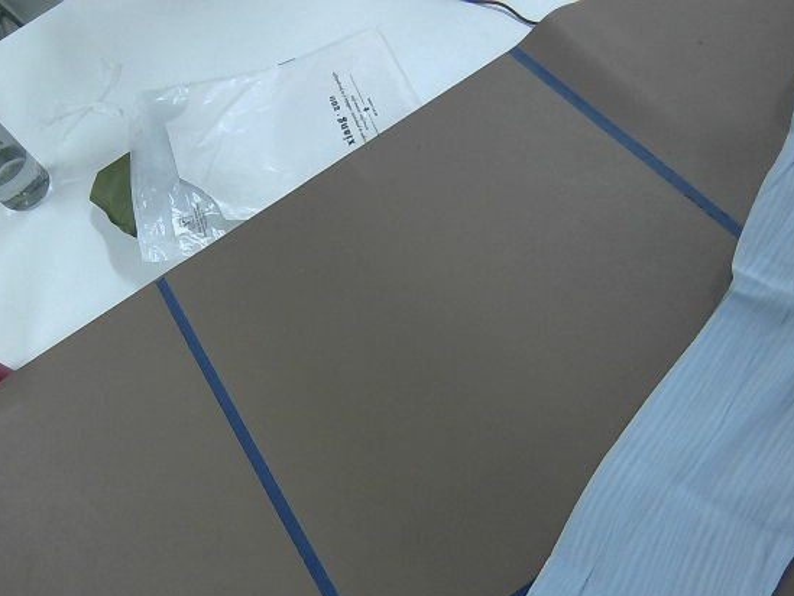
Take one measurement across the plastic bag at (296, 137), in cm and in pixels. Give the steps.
Real size ≈ 33.6 cm
Edges: (131, 184), (417, 104)
Size in pixels = √((417 − 131)² + (184 − 104)²) = 297 px
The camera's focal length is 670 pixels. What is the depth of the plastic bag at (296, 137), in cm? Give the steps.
Distance from the camera = focal length × real size / size in pixels = 670 × 33.6 / 297 = 75.8 cm
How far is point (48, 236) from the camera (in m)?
0.821
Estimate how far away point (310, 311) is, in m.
0.565
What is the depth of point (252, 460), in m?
0.518
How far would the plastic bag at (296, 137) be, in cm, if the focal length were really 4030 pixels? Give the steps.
Distance from the camera = focal length × real size / size in pixels = 4030 × 33.6 / 297 = 455.9 cm
